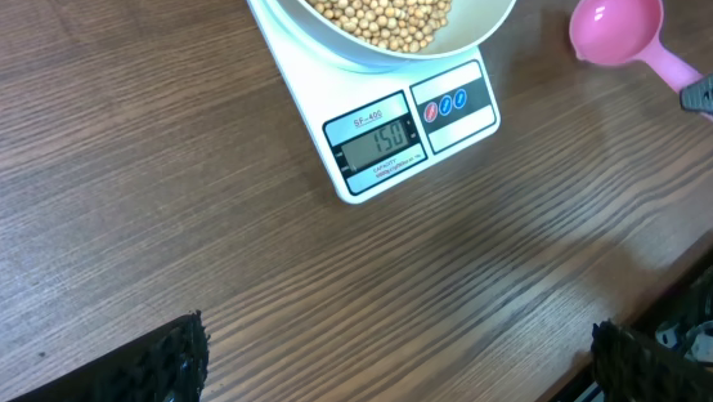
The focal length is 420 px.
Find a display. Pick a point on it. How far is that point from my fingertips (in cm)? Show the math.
Where the fingertips would meet: at (406, 340), depth ≈ 9.5 cm
Display: at (381, 142), depth ≈ 30.1 cm
Ahead = object depth - fingertip depth = 30.1 - 9.5 = 20.6 cm
Right of the fingertips ≈ -2.0 cm
Down from the fingertips ≈ -7.0 cm
Distance = √(ahead² + right² + down²) = √(20.6² + (-2.0)² + (-7.0)²) = 21.8 cm
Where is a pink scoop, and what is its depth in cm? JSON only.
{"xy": [617, 23], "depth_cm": 36.8}
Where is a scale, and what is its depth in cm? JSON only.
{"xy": [393, 116], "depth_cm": 30.3}
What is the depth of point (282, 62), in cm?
26.9
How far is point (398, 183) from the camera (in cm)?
32.6
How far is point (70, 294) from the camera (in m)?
0.238
